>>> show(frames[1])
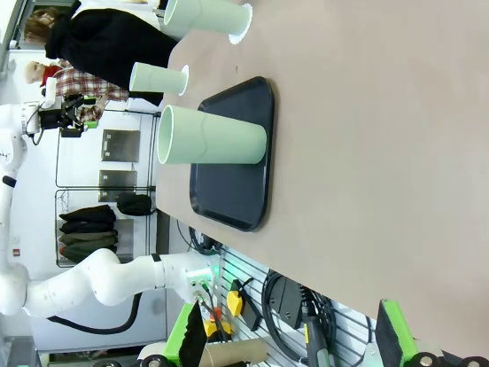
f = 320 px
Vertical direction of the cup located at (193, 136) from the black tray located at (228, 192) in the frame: up
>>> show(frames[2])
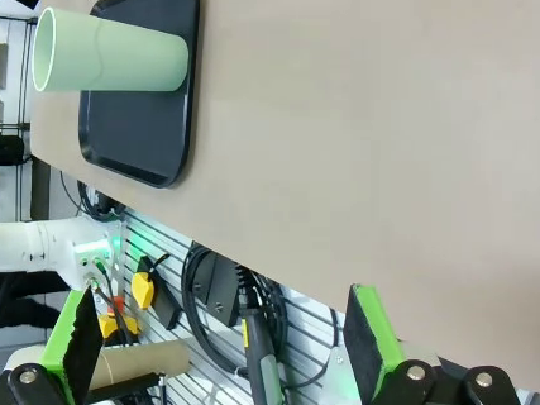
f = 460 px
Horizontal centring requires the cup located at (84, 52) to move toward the right.
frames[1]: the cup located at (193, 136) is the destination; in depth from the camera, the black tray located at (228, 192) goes closer
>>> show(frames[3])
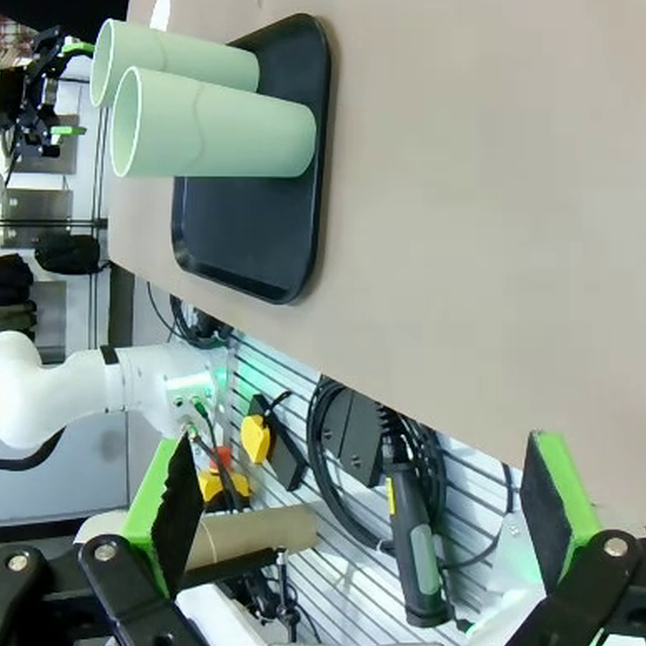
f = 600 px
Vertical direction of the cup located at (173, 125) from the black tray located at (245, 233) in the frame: up
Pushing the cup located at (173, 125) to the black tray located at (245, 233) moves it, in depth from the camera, farther
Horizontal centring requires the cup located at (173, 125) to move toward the right.
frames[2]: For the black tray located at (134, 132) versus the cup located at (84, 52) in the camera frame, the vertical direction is down.
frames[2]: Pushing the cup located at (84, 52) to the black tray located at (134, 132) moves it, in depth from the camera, farther
